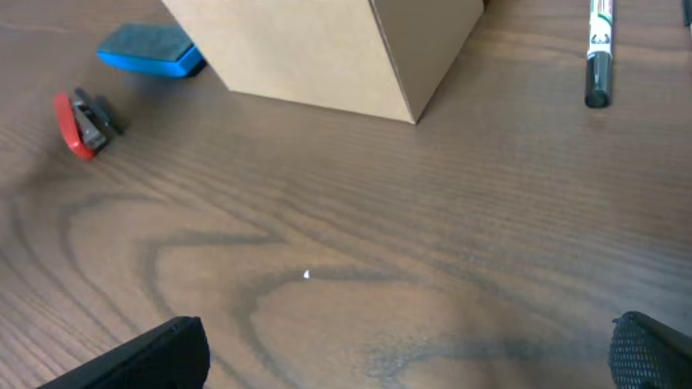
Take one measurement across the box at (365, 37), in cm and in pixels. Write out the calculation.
Actual span ~ 21.0 cm
Edge pixels: (191, 37), (465, 37)
Span in pixels = 465 - 191 = 274 px
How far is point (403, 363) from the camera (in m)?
0.206
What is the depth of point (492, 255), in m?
0.226
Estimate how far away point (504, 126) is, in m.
0.276
